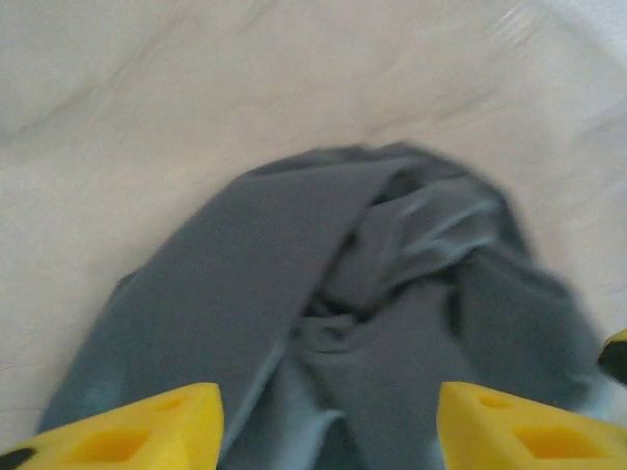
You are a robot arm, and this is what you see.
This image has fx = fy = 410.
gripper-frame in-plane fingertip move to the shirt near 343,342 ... 1 cm right, then 5 cm down
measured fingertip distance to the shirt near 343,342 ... 10 cm
